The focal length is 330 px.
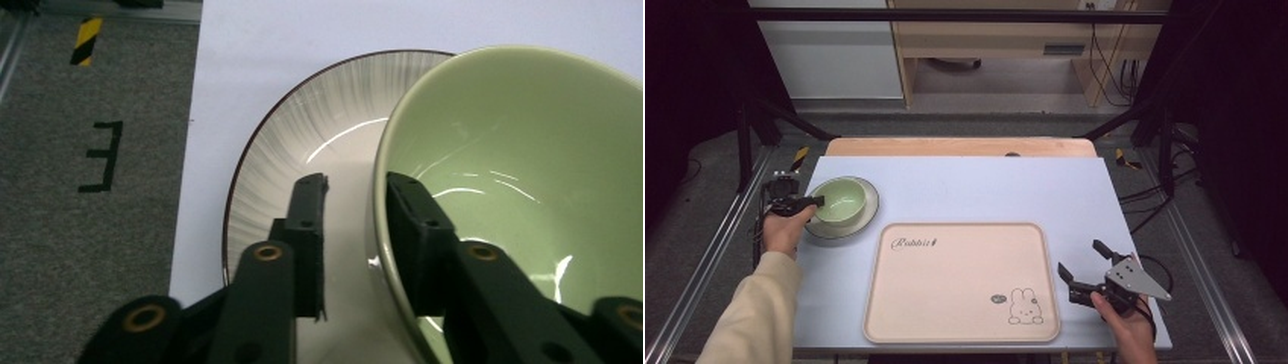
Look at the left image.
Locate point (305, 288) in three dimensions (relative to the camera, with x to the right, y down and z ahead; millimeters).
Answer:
(-4, 25, 77)

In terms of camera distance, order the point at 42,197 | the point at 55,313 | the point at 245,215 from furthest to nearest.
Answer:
1. the point at 42,197
2. the point at 55,313
3. the point at 245,215

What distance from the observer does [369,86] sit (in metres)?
0.160

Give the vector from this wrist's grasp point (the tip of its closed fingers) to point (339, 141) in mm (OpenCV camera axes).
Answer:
(-1, -27, 44)

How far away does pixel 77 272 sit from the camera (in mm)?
693

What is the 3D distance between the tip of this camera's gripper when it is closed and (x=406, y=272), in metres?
0.040

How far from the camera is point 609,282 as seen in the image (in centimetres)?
11.4

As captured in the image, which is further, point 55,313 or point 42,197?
point 42,197

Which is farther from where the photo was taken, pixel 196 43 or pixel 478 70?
pixel 196 43

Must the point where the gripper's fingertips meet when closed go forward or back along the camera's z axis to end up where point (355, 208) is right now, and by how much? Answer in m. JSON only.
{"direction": "forward", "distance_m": 0.036}

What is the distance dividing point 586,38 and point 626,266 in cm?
19.7

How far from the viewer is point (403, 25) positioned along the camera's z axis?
213mm

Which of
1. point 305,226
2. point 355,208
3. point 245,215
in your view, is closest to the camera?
point 305,226

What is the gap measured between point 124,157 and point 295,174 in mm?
819

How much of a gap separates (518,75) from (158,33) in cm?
112.3

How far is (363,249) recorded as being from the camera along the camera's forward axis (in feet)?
0.469

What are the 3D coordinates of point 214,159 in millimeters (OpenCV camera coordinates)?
(-51, -11, 156)

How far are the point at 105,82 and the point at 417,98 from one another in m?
1.040

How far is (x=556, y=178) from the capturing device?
4.89 inches

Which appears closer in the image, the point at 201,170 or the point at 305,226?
the point at 305,226

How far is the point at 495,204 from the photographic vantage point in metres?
0.137

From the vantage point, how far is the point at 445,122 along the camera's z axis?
0.111 m

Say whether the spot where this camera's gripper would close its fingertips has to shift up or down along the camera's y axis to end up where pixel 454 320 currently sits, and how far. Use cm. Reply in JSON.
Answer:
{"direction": "down", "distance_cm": 2.1}

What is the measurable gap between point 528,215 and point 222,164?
134mm

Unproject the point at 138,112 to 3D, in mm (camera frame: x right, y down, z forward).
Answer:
(-483, -183, 864)

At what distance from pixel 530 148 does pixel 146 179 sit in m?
0.838

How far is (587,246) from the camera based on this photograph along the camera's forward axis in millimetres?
122
